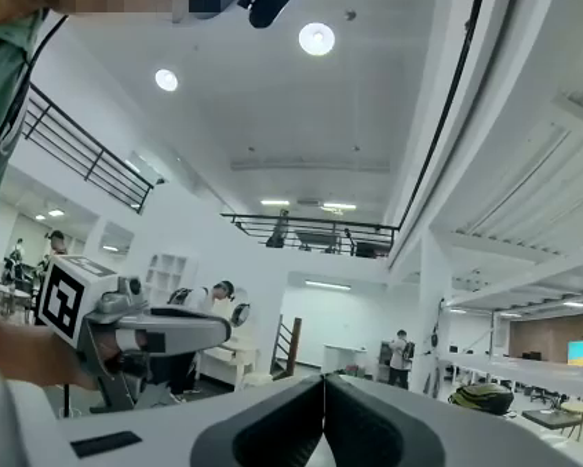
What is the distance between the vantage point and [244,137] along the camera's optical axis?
5.696 m

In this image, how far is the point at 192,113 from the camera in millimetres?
5077

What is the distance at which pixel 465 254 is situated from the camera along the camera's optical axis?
2305 millimetres

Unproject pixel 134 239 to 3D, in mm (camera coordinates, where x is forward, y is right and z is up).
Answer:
(4376, -3627, 7)

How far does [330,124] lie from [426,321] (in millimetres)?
4627

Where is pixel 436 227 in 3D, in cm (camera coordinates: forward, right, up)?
(182.7, 146.0, 10.9)

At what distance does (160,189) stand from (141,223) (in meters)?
0.964

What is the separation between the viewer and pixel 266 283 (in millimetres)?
3174

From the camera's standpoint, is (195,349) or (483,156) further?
(483,156)

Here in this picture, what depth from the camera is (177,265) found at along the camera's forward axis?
3.566 metres

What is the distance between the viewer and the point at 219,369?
2591 mm

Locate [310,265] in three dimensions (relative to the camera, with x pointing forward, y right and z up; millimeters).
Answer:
(4769, 441, -731)

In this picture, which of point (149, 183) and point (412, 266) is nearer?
point (412, 266)

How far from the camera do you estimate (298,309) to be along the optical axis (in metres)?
5.403

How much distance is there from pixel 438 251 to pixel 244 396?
7.215 ft

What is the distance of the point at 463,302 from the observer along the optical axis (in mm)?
1090

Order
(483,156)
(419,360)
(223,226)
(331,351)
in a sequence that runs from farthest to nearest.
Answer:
1. (331,351)
2. (223,226)
3. (419,360)
4. (483,156)

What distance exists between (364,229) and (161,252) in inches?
175.52

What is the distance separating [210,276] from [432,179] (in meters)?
3.417

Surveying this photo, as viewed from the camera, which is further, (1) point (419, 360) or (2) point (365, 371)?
(2) point (365, 371)

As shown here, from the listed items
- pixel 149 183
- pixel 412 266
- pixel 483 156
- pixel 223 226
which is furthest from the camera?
pixel 149 183

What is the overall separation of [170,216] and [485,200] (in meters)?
5.279

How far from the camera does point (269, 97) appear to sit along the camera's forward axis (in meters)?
4.383
